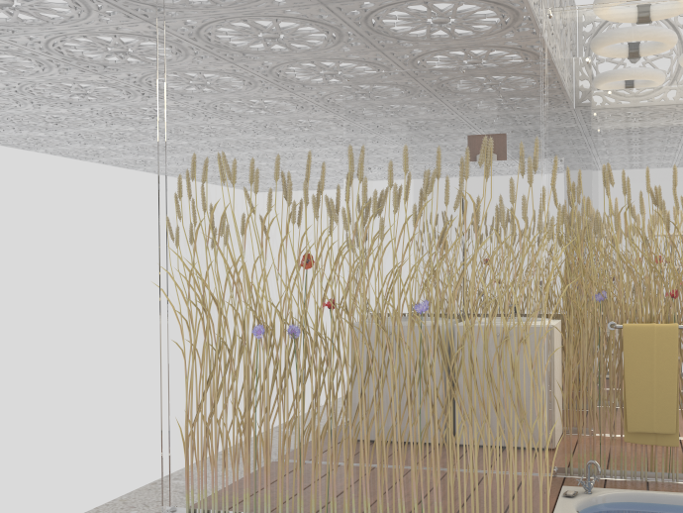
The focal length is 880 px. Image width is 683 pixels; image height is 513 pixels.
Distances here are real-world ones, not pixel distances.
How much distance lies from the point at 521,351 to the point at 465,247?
0.50m

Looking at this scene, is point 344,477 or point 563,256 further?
point 563,256

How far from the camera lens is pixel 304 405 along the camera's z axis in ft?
13.0

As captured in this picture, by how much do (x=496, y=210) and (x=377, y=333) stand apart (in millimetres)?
746

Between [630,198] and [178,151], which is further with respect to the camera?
[630,198]

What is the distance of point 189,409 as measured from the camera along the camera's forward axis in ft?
13.6

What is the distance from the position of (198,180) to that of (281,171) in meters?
0.42

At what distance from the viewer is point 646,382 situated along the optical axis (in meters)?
4.58

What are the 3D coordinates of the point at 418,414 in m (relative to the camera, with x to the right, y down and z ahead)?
(0.33, 0.69, 3.79)

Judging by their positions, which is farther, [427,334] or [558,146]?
[558,146]

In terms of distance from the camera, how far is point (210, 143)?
413cm

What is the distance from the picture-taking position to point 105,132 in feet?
34.8

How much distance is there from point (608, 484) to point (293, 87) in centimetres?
265

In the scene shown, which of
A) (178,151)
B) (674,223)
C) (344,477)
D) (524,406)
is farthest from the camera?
(674,223)

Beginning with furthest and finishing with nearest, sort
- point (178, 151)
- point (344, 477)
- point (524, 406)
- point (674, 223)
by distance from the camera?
point (674, 223)
point (178, 151)
point (344, 477)
point (524, 406)

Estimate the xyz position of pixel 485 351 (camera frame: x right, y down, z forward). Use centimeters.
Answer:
(61, 40, 370)

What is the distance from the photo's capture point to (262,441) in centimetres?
403

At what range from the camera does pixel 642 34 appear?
4680 millimetres

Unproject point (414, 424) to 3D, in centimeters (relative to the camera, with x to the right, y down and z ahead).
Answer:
(32, 73, 380)

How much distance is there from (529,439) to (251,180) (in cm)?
169

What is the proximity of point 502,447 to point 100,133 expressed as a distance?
8.06 meters

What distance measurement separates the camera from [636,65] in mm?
4691

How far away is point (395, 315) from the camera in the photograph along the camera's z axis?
3.83 metres
